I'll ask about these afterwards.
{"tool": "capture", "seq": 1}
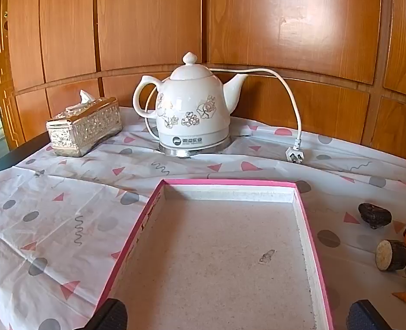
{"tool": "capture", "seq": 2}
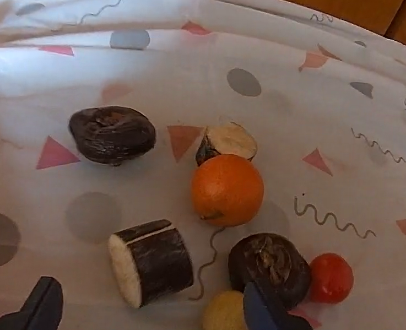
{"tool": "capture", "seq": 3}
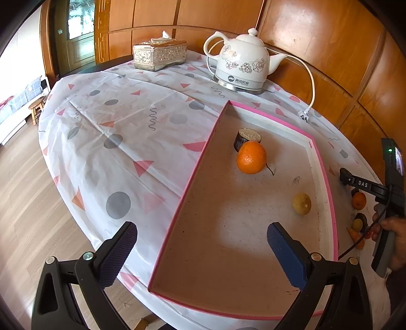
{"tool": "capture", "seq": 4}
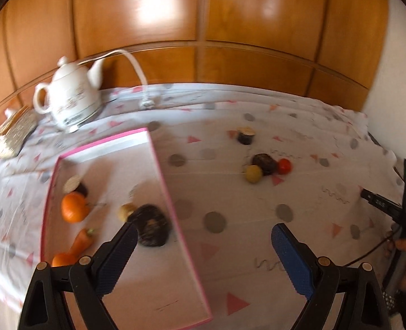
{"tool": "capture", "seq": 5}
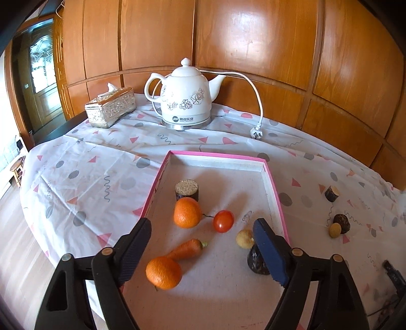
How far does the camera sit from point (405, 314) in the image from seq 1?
17.5 cm
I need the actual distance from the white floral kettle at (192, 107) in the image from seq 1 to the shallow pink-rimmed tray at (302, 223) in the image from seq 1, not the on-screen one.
29.4 cm
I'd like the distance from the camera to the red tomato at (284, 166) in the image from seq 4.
26.8 cm
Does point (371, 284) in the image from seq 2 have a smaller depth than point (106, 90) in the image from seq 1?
yes
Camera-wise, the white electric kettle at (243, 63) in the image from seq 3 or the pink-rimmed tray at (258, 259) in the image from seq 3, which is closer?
the pink-rimmed tray
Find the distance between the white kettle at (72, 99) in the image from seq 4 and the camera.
30.9 cm
